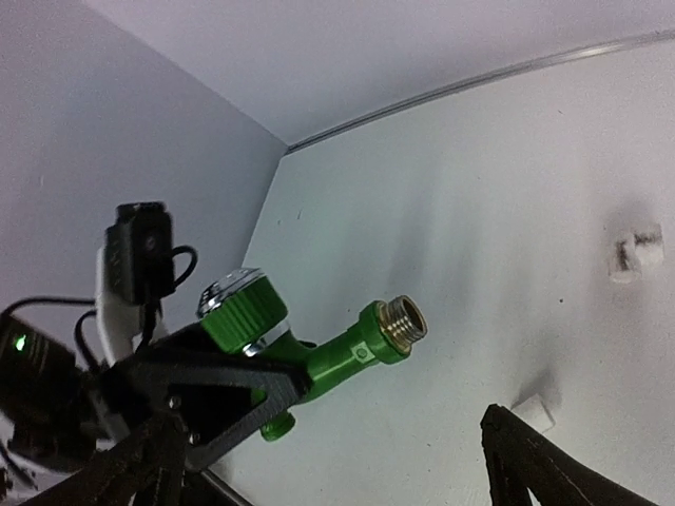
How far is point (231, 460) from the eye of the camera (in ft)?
1.743

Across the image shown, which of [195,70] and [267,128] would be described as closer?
[195,70]

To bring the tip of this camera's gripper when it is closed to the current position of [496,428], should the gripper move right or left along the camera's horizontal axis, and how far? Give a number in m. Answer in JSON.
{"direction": "right", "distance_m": 0.045}

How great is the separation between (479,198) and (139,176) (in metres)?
0.606

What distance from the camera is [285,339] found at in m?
0.162

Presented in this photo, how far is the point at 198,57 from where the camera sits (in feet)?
2.203

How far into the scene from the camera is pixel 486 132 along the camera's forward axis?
0.461 meters

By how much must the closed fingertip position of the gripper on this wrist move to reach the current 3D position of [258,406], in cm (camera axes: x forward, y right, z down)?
(6.2, -3.5, 1.9)

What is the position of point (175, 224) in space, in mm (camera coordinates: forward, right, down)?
(692, -313, -59)

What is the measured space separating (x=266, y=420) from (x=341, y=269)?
40.0 cm

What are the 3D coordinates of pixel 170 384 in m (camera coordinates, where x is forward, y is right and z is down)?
(0.156, -0.077, 0.063)

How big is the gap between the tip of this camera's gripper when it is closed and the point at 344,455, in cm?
36.4

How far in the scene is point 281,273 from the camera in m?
0.655

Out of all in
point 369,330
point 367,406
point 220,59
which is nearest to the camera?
point 369,330

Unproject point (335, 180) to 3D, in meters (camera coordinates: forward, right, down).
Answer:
(0.664, 0.011, -0.134)

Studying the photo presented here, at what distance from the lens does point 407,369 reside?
1.312 feet

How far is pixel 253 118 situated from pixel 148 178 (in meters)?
0.310

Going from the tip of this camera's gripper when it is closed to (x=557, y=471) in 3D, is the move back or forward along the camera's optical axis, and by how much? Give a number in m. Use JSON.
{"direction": "back", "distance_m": 0.036}

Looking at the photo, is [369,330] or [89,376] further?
[89,376]

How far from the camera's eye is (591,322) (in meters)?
0.278

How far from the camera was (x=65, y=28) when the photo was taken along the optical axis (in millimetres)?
502

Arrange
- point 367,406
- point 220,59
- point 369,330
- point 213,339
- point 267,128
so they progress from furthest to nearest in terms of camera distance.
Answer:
point 267,128 > point 220,59 > point 367,406 > point 213,339 > point 369,330

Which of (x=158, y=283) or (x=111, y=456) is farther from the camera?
(x=158, y=283)

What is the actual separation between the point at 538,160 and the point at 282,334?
38.6cm

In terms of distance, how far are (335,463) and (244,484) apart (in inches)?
7.71

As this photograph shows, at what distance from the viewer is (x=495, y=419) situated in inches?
3.50

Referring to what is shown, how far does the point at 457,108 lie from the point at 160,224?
1.632ft
